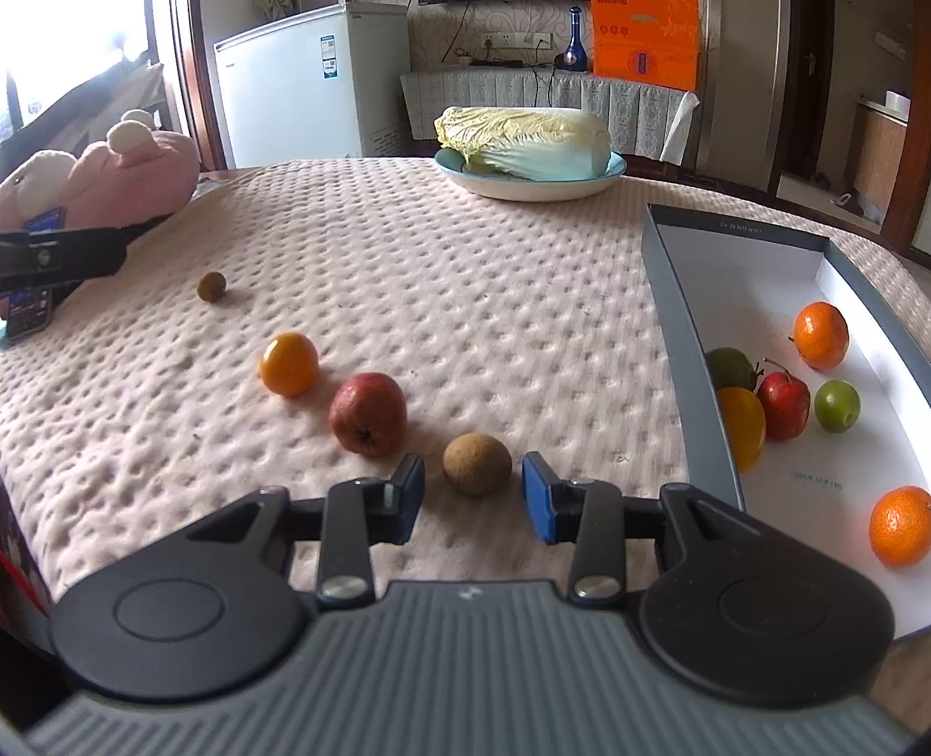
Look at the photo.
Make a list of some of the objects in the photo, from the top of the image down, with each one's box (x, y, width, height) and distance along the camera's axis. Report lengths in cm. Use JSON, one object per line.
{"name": "white chest freezer", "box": [215, 2, 195, 166], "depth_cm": 149.1}
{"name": "blue glass bottle", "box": [563, 6, 25, 66], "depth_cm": 152.2}
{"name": "white plate", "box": [435, 148, 192, 54], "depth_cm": 44.0}
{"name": "brown round fruit", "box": [197, 271, 29, 32], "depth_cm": 28.4}
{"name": "orange fruit", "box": [793, 302, 57, 68], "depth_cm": 18.7}
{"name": "orange fruit", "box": [258, 332, 61, 66], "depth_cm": 20.0}
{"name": "green fruit", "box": [705, 347, 57, 45], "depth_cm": 17.9}
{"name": "red apple", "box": [756, 359, 55, 82], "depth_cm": 15.6}
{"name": "red apple", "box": [329, 373, 78, 84], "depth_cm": 16.9}
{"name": "green fruit", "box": [814, 379, 47, 54], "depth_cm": 15.7}
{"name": "yellow fruit", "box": [717, 387, 49, 85], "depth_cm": 14.8}
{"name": "brown round fruit", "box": [443, 433, 69, 63], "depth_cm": 15.7}

